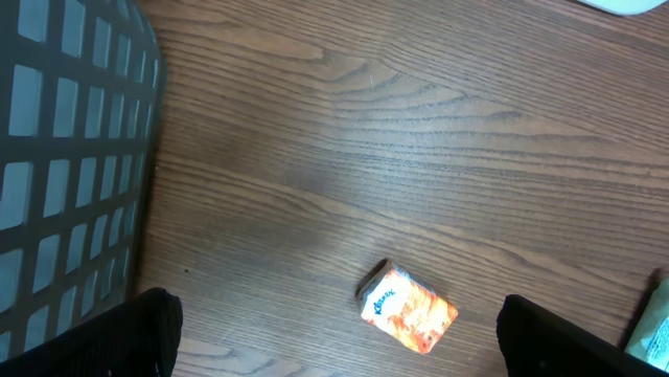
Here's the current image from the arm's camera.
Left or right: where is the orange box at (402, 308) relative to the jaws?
right

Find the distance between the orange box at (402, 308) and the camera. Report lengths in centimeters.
29

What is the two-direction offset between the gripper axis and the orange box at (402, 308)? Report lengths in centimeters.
right: 6 / down: 15

